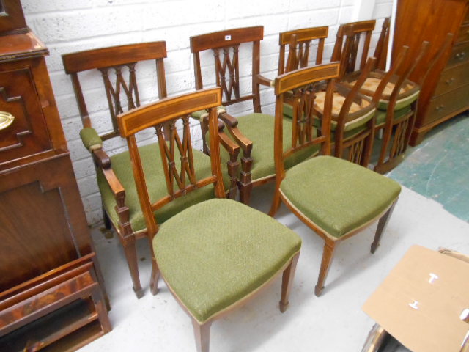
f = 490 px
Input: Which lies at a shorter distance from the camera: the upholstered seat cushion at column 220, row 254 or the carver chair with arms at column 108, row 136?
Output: The upholstered seat cushion
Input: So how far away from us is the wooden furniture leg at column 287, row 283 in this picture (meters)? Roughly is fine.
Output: 1.77 meters
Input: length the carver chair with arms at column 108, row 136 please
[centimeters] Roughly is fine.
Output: 97 centimeters
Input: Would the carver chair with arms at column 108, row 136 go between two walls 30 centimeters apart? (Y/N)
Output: N
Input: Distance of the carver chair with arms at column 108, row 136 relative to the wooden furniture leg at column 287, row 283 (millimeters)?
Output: 914 millimeters
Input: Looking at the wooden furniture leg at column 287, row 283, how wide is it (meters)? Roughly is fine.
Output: 0.04 meters
